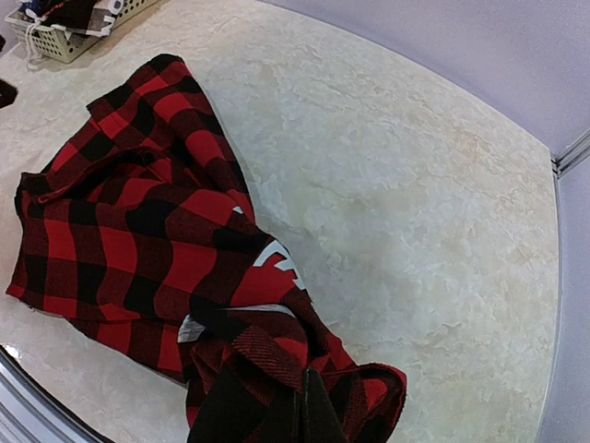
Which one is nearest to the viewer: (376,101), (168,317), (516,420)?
(168,317)

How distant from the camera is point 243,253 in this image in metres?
0.203

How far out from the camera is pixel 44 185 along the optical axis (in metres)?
0.263

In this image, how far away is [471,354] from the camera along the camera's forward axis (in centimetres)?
29.8

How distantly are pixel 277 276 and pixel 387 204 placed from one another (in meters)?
0.220

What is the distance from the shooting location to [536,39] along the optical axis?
37.1 centimetres

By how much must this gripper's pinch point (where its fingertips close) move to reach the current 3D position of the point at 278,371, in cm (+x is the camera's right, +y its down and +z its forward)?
(-0.7, -0.7, -0.5)

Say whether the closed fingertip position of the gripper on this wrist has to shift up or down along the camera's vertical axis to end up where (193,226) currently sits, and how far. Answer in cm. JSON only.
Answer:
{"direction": "up", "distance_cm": 4.8}

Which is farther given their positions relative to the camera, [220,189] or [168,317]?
[220,189]

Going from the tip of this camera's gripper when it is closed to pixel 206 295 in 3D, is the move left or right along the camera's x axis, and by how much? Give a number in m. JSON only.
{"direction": "left", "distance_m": 0.061}

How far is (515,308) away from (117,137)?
0.553 m

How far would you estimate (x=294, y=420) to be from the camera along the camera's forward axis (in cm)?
6.5

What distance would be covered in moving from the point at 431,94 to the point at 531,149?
0.237 meters

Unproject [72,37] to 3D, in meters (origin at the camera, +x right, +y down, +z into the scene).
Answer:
(-0.349, -0.285, 0.344)

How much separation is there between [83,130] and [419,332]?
47.4 cm

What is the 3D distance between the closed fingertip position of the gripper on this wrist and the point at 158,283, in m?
0.165

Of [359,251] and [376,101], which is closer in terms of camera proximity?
[359,251]

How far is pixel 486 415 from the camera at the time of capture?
0.268m

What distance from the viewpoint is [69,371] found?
0.225 metres

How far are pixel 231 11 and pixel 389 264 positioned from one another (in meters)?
0.526

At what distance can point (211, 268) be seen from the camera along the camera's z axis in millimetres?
206

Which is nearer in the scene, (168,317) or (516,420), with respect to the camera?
(168,317)

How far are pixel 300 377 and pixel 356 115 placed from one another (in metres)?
0.393

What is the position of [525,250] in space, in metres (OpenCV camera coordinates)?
(0.336, 0.044, 0.375)

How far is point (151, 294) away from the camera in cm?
21.9

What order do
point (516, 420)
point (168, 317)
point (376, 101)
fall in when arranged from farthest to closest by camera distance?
point (376, 101) > point (516, 420) > point (168, 317)

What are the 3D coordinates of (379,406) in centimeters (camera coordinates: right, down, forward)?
(5.2, 11.6, 16.8)
